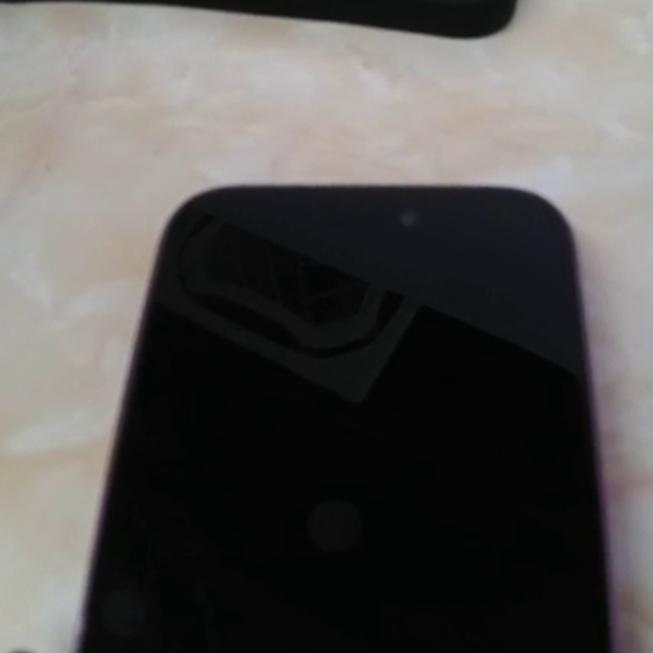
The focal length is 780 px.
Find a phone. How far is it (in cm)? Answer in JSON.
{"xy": [353, 466], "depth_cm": 10.8}
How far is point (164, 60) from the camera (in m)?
0.177
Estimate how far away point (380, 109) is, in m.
0.163
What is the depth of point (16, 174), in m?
0.156
